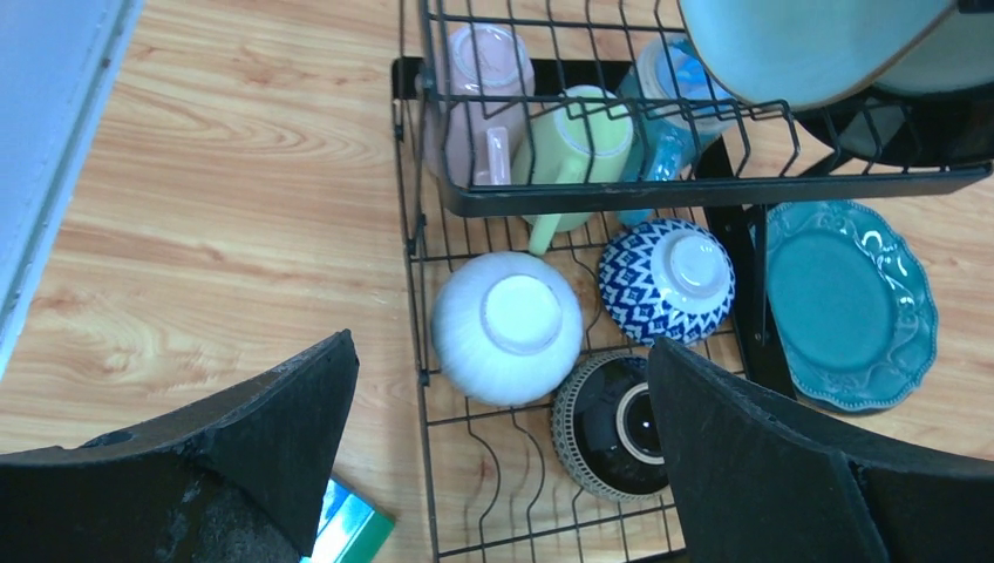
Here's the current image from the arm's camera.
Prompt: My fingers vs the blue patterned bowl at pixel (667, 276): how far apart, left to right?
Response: Right by 12.4cm.

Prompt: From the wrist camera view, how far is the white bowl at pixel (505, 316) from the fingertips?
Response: 18.5cm.

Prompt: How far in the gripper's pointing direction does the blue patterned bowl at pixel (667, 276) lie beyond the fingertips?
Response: 16.8cm.

